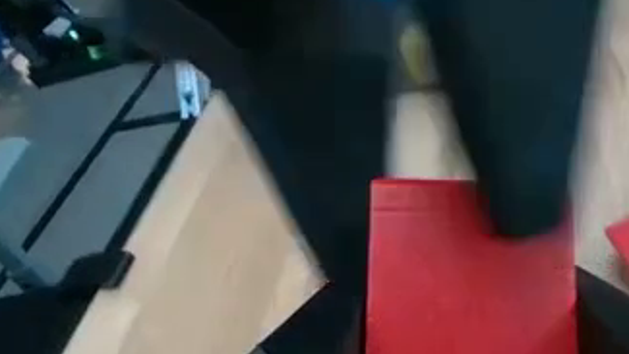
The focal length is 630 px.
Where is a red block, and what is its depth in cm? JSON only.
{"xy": [471, 293], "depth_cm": 8.9}
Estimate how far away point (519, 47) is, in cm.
7.7
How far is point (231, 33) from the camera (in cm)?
12.6
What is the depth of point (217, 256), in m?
0.38
